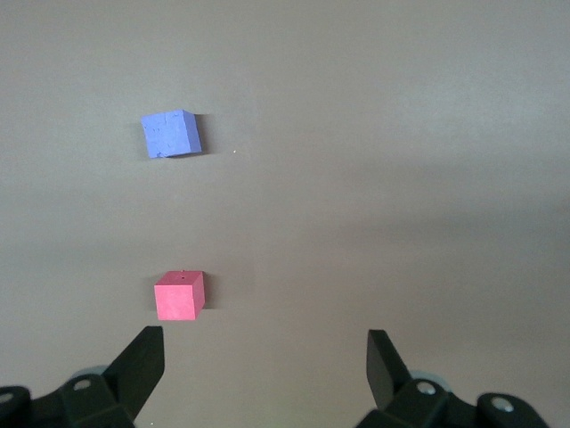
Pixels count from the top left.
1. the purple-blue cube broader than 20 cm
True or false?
false
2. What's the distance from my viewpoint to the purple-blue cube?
48 cm
